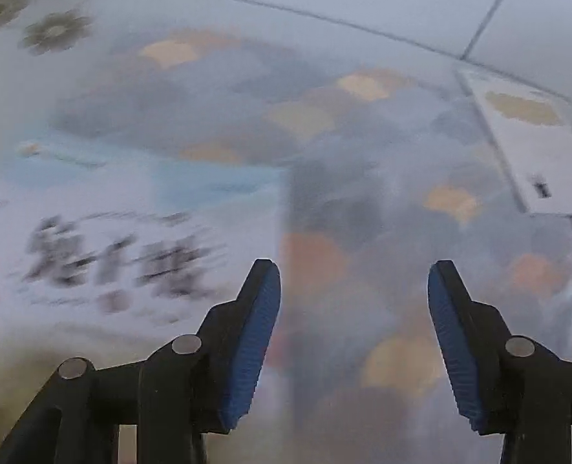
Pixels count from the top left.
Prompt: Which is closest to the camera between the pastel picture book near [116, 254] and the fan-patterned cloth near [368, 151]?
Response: Should be the pastel picture book.

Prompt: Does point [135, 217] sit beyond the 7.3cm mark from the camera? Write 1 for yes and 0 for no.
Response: 1

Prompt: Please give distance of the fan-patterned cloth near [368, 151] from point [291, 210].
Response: About 9.4cm apart.

